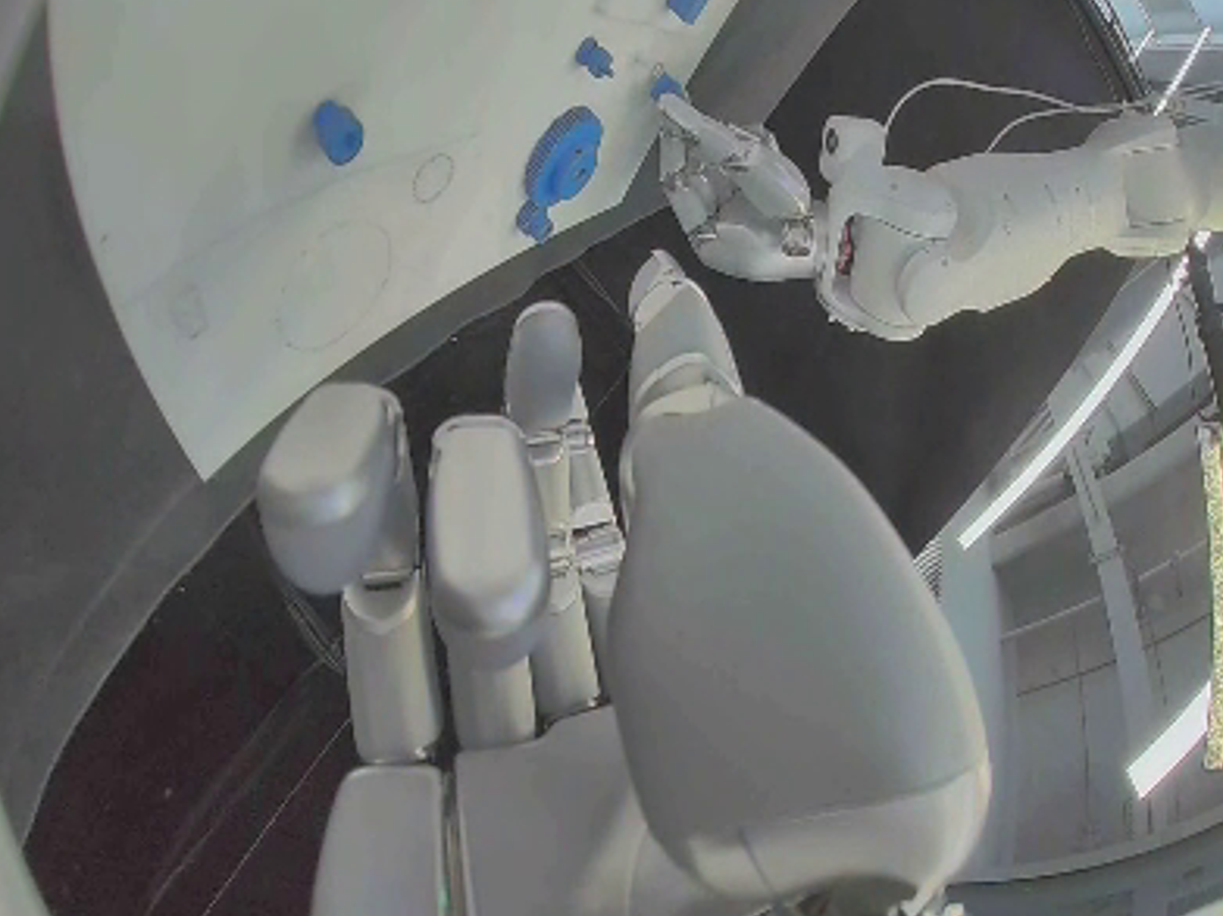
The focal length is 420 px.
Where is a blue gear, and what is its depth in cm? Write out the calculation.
Location: (564, 154)
Opposite edges: (527, 232), (589, 109)
Span in the image = sqrt((589 - 527)**2 + (232 - 109)**2) = 138 px
Actual span ~ 7.7 cm
Distance from the camera = focal length * actual span / span in the image = 420 * 7.7 / 138 = 23.4 cm
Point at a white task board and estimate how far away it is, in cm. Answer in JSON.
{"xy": [439, 35], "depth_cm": 10.6}
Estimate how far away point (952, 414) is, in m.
1.065
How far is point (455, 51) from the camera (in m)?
0.119
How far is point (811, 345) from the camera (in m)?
1.091
